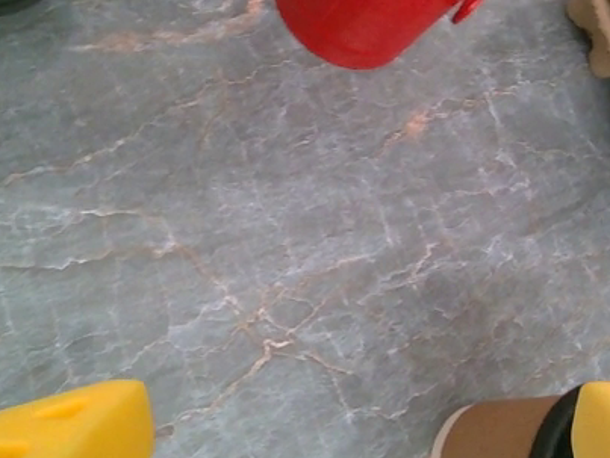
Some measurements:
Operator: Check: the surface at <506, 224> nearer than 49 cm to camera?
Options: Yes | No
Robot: Yes
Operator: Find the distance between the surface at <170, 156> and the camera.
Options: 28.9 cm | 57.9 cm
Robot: 28.9 cm
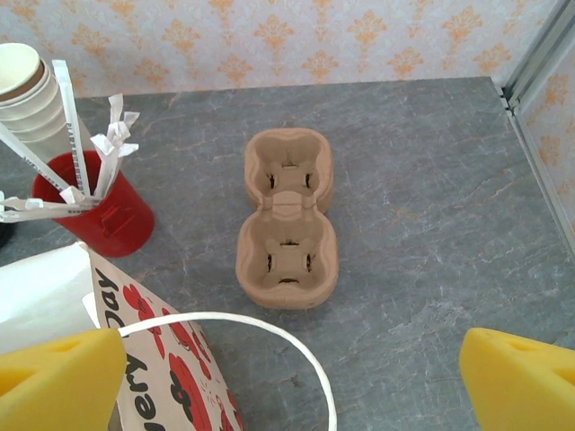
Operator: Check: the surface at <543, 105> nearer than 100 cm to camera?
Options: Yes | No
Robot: Yes
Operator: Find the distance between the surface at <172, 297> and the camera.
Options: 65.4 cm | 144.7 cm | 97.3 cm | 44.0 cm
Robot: 44.0 cm
